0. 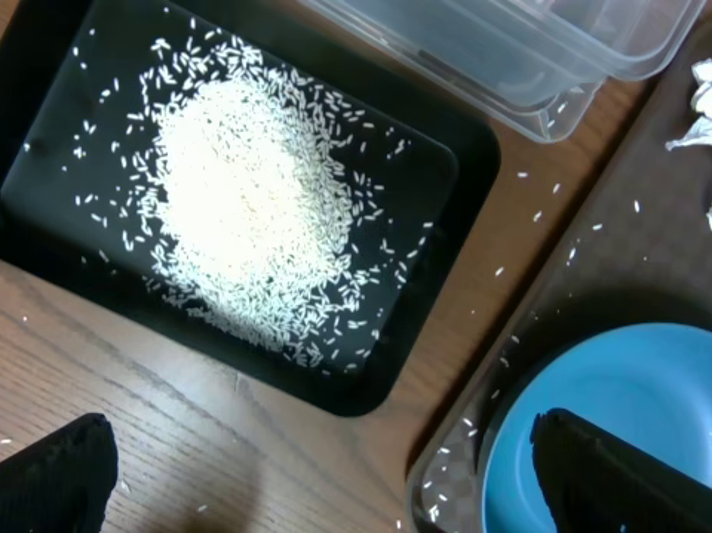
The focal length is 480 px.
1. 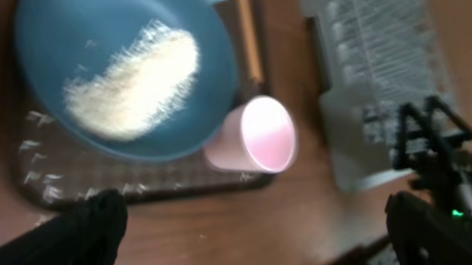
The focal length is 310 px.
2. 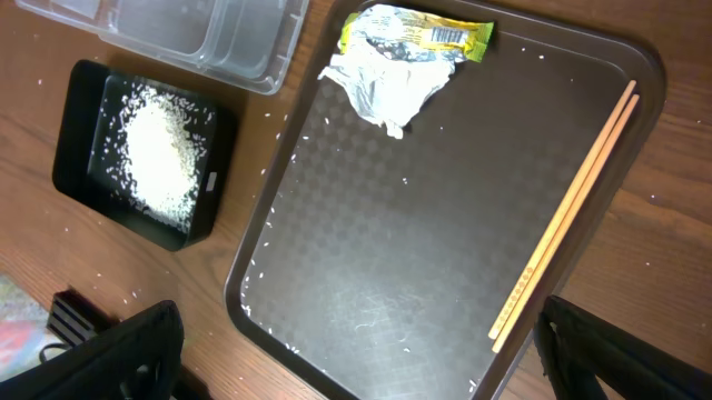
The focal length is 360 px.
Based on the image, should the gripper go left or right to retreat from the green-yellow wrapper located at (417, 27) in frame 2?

left

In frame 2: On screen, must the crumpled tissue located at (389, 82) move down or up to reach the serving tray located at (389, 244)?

down

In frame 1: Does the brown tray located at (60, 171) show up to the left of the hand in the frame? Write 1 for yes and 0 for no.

1

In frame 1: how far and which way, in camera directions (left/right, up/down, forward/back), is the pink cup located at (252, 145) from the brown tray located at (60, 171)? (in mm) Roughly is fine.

156 right; 13 up; 57 forward

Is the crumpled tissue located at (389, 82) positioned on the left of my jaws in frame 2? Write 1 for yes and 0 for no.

0

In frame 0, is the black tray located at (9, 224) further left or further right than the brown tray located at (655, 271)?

left

